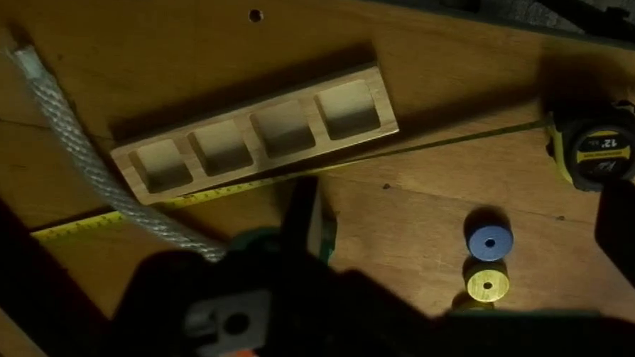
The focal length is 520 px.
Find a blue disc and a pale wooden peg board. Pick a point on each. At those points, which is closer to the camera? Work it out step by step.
Blue disc: pixel (489, 243), depth ≈ 42.5 cm
Pale wooden peg board: pixel (331, 114), depth ≈ 38.5 cm
Comparison: 38.5 < 42.5
Answer: pale wooden peg board
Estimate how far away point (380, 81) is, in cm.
36.5
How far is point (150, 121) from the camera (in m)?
0.397
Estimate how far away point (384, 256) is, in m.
0.441
